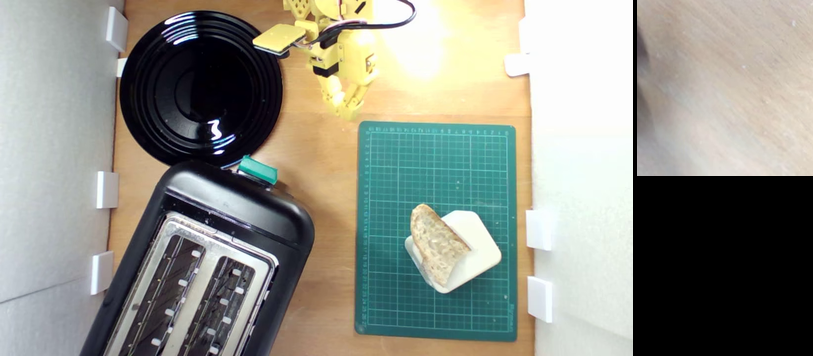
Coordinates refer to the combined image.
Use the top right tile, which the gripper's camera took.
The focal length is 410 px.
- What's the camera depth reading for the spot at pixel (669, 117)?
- 33.7 cm
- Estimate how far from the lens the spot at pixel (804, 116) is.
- 29.5 cm
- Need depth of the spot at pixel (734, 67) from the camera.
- 29.7 cm
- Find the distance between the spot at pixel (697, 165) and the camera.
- 35.0 cm
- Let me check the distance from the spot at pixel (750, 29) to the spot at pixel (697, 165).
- 12.9 cm
